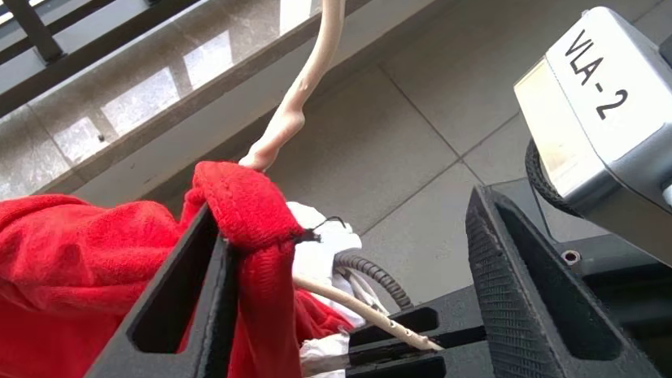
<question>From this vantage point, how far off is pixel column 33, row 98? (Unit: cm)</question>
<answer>roughly 60.0 centimetres</answer>
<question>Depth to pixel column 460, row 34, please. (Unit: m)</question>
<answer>roughly 1.065 metres</answer>
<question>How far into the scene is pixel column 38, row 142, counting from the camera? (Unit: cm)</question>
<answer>roughly 58.3 centimetres</answer>
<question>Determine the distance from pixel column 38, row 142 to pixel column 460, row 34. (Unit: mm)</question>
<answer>roughly 792 millimetres</answer>
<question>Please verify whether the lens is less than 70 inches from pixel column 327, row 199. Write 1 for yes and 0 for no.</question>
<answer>1</answer>
